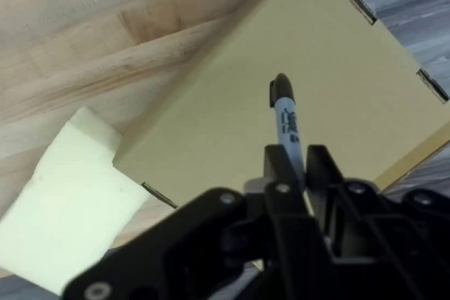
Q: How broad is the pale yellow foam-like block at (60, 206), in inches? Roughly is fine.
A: 5 inches
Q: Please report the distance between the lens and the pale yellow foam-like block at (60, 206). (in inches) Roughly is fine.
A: 20 inches
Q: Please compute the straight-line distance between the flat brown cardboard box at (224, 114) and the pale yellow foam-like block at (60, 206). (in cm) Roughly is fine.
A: 25 centimeters
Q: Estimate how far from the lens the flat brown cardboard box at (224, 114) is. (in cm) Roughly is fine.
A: 41 centimeters
